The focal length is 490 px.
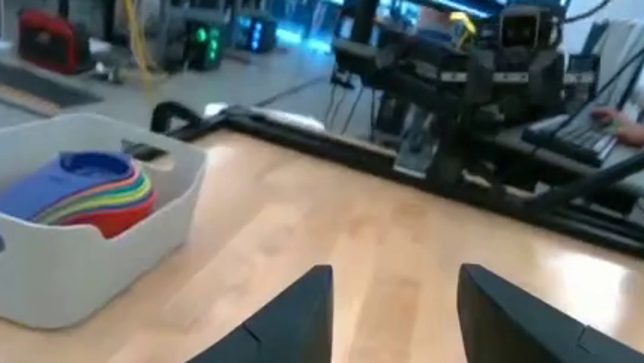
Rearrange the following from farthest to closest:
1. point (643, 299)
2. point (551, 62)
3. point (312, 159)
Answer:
point (312, 159), point (643, 299), point (551, 62)

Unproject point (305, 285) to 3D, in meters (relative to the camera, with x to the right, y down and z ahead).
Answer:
(-0.003, 0.020, 0.093)

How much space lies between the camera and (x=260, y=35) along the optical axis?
4.74 m

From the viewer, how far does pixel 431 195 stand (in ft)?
2.45

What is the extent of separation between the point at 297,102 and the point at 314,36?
119.5cm

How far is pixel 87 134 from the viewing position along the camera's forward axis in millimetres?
471

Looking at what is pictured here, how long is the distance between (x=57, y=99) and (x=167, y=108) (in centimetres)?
267.0

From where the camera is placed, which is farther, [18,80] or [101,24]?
[101,24]

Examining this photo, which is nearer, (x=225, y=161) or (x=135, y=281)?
(x=135, y=281)

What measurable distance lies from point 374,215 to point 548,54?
0.28 metres

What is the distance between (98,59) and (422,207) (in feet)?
12.03

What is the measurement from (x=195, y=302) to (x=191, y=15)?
4325mm

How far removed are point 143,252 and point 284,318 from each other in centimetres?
33.0

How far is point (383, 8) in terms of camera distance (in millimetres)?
1132

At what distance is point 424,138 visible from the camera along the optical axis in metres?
0.80

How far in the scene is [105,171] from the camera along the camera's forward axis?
396 mm

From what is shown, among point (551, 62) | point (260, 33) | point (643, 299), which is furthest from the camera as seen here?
point (260, 33)

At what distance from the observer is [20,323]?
12.62 inches

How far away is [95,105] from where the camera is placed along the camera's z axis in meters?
3.04

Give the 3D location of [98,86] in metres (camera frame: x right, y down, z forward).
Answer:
(-1.513, -0.642, 3.424)

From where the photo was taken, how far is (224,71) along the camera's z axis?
4.50 m

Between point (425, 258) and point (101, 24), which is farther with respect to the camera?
point (101, 24)

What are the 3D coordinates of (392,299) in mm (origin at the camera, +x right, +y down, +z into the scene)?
(66, 110, 446)
